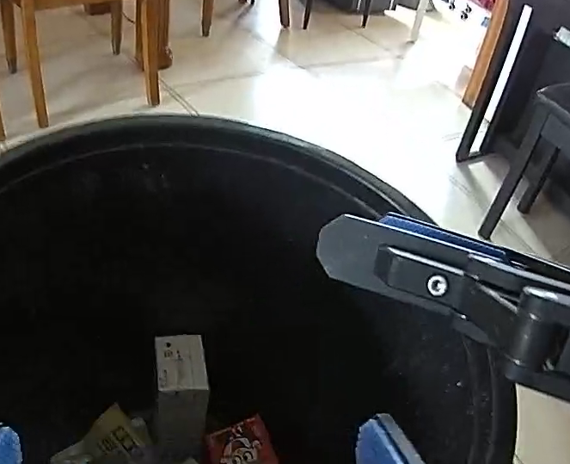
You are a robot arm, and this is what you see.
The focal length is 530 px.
For this image, is the spot at (211, 77) less than 170 inches away from the camera? Yes or no? Answer: yes
Is the camera more than 8 inches away from the spot at (187, 163)? Yes or no? Answer: yes
Straight-line distance, the spot at (211, 77) to the spot at (106, 179)? Answer: 74.1 inches
Could you estimate how far the spot at (106, 179) is from the camera? Answer: 11.8 inches
I need to know: is the spot at (144, 380) over 7 inches from the camera? Yes or no? Answer: yes
